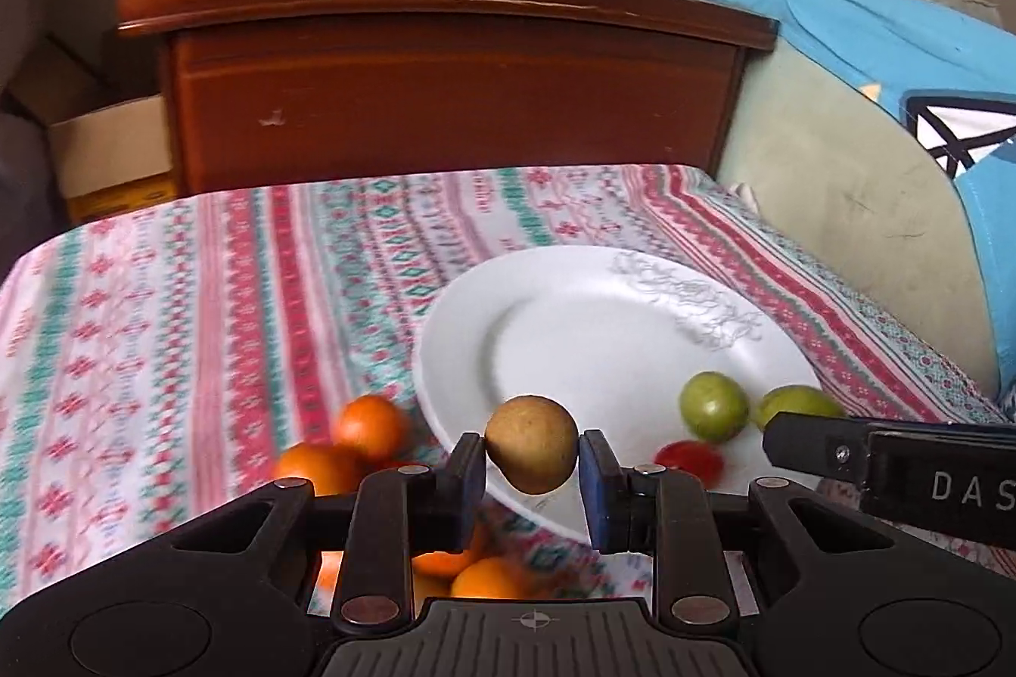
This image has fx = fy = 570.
Someone facing the camera is told to glance toward the blue sailboat cover near [990, 151]. With 12 o'clock straight ahead, should they glance nearer 3 o'clock or 9 o'clock?
9 o'clock
The blue sailboat cover near [990, 151] never gets reached by a sideways scan starting at the image centre if the scan goes which way, right or left?
left
To move the view from the oranges near [370, 427] over to the brown round fruit near [532, 444], should the frame pan left or right?
right
